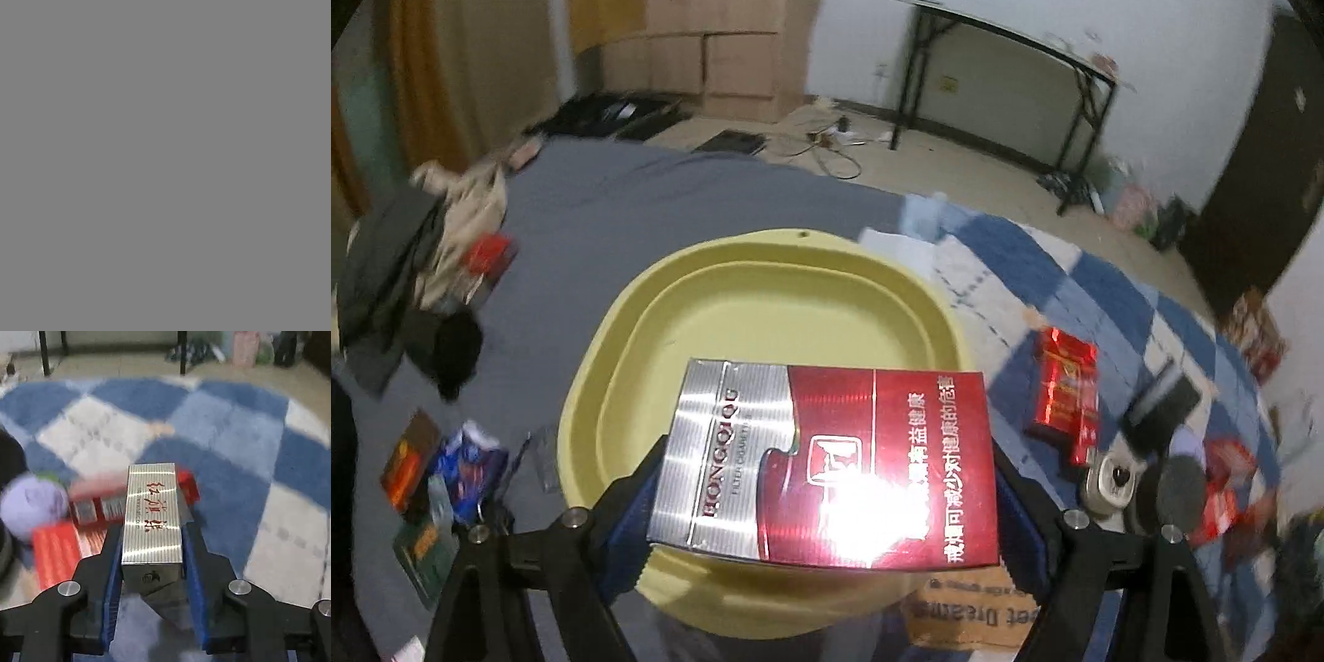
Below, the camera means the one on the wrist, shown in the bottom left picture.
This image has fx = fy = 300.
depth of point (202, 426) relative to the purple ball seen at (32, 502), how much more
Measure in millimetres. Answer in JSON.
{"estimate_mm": 135}
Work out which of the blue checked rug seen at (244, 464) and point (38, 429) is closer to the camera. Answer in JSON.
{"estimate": "blue checked rug seen at (244, 464)"}
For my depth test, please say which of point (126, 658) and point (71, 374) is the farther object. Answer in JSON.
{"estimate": "point (71, 374)"}
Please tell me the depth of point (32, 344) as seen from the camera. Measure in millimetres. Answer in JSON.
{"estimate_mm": 1828}
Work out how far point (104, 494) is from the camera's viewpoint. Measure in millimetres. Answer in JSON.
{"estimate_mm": 229}
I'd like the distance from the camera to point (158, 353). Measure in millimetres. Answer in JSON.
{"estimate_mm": 1952}
